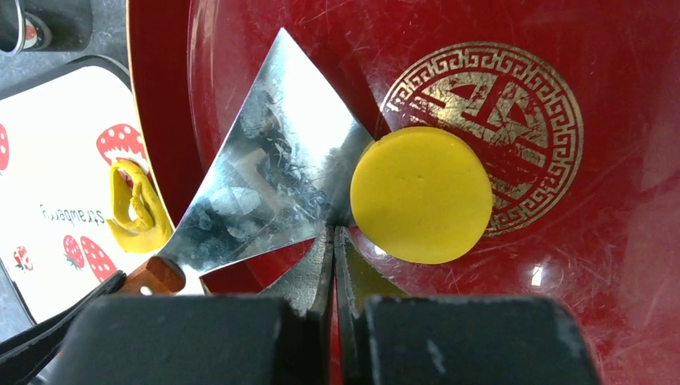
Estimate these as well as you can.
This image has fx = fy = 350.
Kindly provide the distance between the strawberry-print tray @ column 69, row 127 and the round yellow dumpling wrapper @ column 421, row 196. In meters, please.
0.262 m

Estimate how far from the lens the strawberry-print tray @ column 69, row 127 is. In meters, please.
0.248 m

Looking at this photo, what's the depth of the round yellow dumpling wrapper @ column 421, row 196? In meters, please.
0.121 m

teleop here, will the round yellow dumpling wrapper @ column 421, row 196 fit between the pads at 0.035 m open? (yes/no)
no

